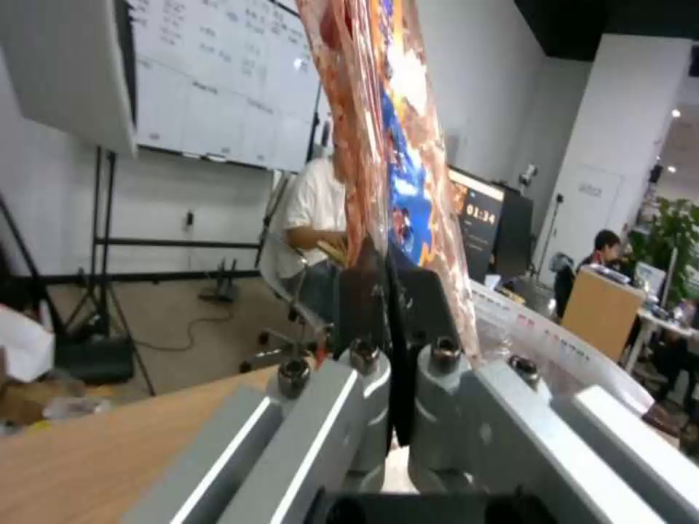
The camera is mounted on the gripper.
### how far is pixel (634,197) from the snack package at (385,137) in real life
No need to be exact.
~20 ft.

